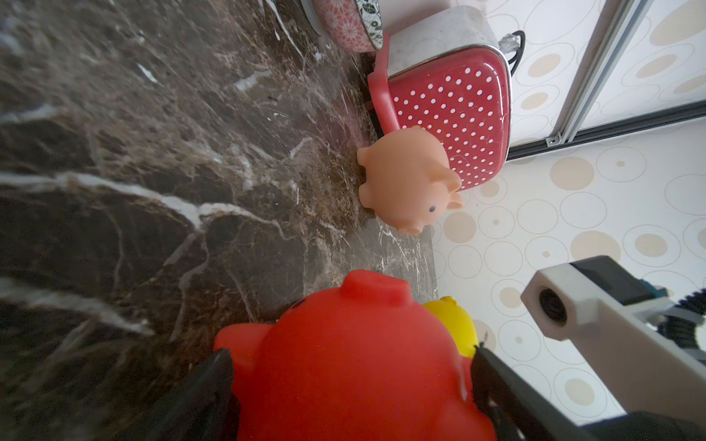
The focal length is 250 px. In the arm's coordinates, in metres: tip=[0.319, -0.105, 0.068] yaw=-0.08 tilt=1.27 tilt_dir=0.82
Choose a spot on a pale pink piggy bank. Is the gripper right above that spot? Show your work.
Pale pink piggy bank: pixel (410, 187)
Spot straight below the gripper: (349, 360)
Error right in the image ~ 0.143 m
Error up in the image ~ 0.140 m
Image right, in the arm's axes = (cos(yaw), sin(yaw)) = (cos(-0.08), sin(-0.08)) = (0.997, -0.080)
Image up, in the arm's axes = (-sin(yaw), cos(yaw)) = (0.080, 0.997)
Move = error right * image right + error up * image up = 0.143 * (0.997, -0.080) + 0.140 * (0.080, 0.997) = (0.154, 0.128) m
Goal = tip + move = (0.319, -0.105) + (0.154, 0.128) = (0.473, 0.023) m
Distance to move = sqrt(0.154**2 + 0.128**2) = 0.200 m
Lined up (within 0.02 m)? 0.200 >= 0.02, so no
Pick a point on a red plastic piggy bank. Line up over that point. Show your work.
Red plastic piggy bank: pixel (356, 369)
Spot straight below the gripper: (349, 360)
Error right in the image ~ -0.012 m, ignoring height (the point only appears right of the landing spot because of the viewpoint)
Error up in the image ~ -0.001 m
Image right, in the arm's axes = (cos(yaw), sin(yaw)) = (cos(-0.08), sin(-0.08)) = (0.997, -0.080)
Image up, in the arm's axes = (-sin(yaw), cos(yaw)) = (0.080, 0.997)
Move = error right * image right + error up * image up = -0.012 * (0.997, -0.080) + (-0.001) * (0.080, 0.997) = (-0.012, 0.000) m
Goal = tip + move = (0.319, -0.105) + (-0.012, 0.000) = (0.307, -0.105) m
Distance to move = sqrt((-0.012)**2 + 0.000**2) = 0.012 m
Lined up already (within 0.02 m)? 0.012 < 0.02, so yes
